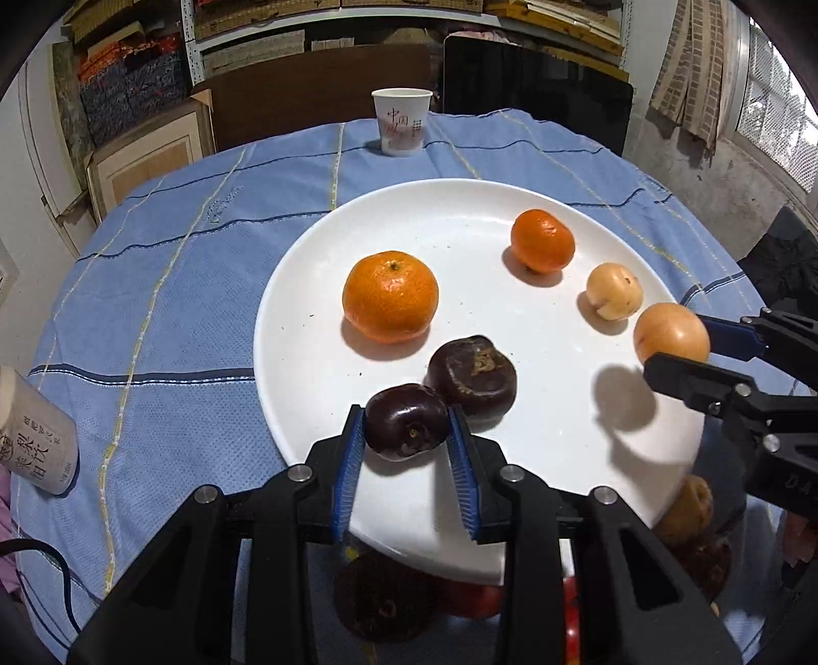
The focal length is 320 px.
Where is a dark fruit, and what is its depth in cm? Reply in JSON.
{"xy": [407, 419], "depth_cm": 10.8}
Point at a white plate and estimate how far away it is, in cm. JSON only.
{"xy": [583, 423], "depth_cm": 14.0}
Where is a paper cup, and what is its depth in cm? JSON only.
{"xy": [402, 109], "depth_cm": 29.0}
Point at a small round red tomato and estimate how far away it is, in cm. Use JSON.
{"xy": [461, 599], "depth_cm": 8.4}
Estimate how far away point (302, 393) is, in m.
0.134
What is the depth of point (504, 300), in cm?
18.8
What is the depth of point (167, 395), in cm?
15.2
